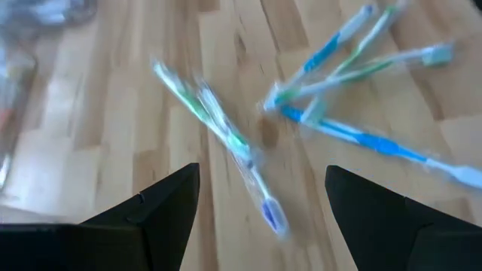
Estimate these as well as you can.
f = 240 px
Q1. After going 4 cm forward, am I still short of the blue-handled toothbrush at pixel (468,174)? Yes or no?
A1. yes

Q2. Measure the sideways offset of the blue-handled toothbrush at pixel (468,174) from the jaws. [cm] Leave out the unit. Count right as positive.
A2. 16.8

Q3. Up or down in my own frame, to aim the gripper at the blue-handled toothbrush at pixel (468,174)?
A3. down

